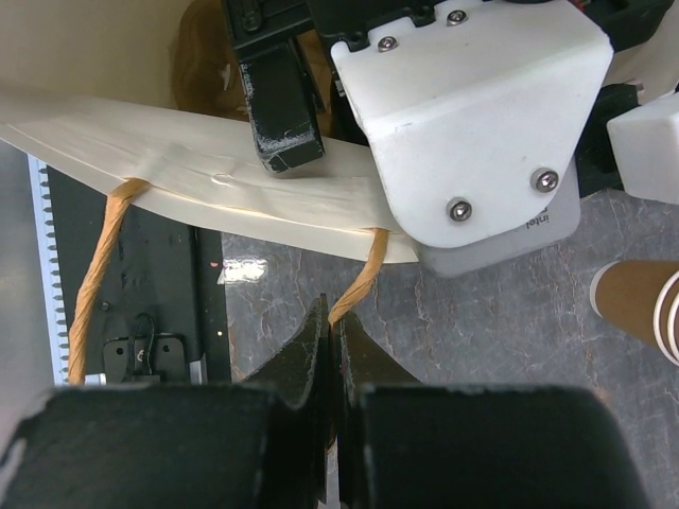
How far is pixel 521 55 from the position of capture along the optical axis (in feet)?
0.302

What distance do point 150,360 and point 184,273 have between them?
0.274ft

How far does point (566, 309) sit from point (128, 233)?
0.415m

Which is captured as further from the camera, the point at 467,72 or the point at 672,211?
the point at 672,211

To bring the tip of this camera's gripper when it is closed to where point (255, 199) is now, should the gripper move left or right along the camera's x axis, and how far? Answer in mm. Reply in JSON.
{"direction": "left", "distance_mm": 25}

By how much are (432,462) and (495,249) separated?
84 mm

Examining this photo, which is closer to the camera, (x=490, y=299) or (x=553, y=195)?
(x=553, y=195)

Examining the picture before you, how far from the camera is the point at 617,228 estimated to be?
0.401 m

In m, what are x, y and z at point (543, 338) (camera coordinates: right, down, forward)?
(0.203, 0.082, 0.407)

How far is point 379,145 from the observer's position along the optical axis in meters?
0.094

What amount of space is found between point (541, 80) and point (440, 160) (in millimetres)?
26

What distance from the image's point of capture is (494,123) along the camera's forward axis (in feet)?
0.299

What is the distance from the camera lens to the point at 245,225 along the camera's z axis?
0.138 m

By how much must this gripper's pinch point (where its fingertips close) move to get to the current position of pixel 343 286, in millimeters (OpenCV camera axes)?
(7, 8, 234)

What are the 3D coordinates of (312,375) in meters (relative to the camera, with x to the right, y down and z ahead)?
(-0.005, 0.025, 0.085)

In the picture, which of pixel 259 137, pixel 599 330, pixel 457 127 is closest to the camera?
pixel 457 127

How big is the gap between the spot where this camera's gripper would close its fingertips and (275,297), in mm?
237

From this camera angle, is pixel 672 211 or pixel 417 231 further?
pixel 672 211

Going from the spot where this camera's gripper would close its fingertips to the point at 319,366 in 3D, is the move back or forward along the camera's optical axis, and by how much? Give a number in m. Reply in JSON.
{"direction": "back", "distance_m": 0.053}

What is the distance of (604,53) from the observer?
0.085m

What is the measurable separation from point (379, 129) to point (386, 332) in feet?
1.040

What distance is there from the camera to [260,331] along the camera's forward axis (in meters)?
0.381

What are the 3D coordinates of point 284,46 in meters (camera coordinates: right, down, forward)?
(-0.020, -0.078, 0.154)

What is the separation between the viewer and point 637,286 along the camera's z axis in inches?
13.53

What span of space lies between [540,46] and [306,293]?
30.9 centimetres

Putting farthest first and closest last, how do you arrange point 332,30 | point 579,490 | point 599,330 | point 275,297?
point 599,330
point 275,297
point 332,30
point 579,490

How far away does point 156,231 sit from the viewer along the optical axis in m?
0.361
